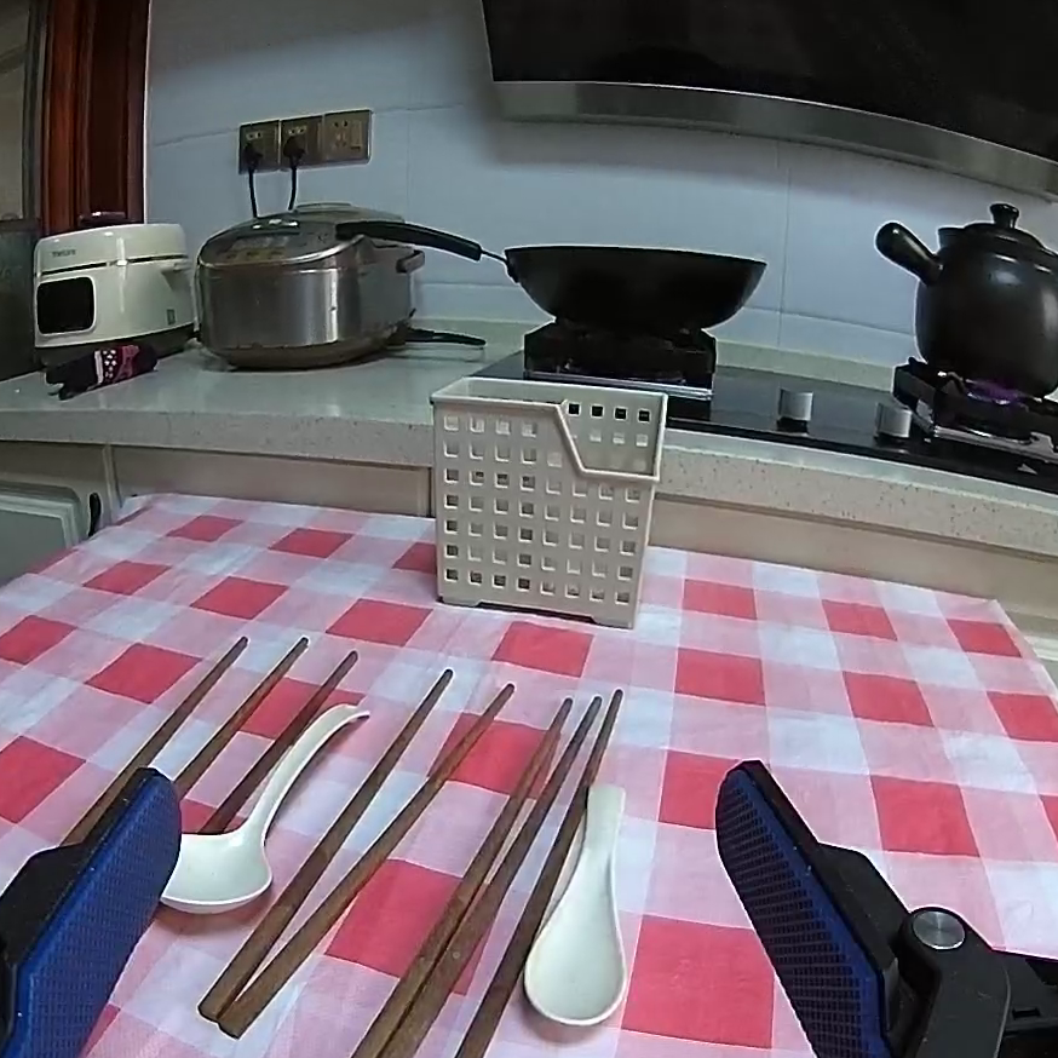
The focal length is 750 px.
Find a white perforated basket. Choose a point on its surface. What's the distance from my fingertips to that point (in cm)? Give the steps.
Where the fingertips would meet: pixel (455, 787), depth ≈ 12.9 cm
White perforated basket: pixel (541, 472), depth ≈ 46.9 cm
Forward = object depth - fingertip depth = 46.9 - 12.9 = 34.0 cm
Right of the fingertips ≈ 5.7 cm
Down from the fingertips ≈ -10.6 cm
Total distance = √(forward² + right² + down²) = √(34.0² + 5.7² + (-10.6)²) = 36.1 cm
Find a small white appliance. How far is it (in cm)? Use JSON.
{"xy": [104, 281], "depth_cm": 96.7}
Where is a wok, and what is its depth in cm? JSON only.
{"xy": [588, 286], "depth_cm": 74.9}
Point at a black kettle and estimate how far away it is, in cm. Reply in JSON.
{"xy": [992, 303], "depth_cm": 61.8}
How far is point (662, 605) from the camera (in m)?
0.53
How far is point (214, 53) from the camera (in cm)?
109.3
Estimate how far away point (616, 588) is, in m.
0.49
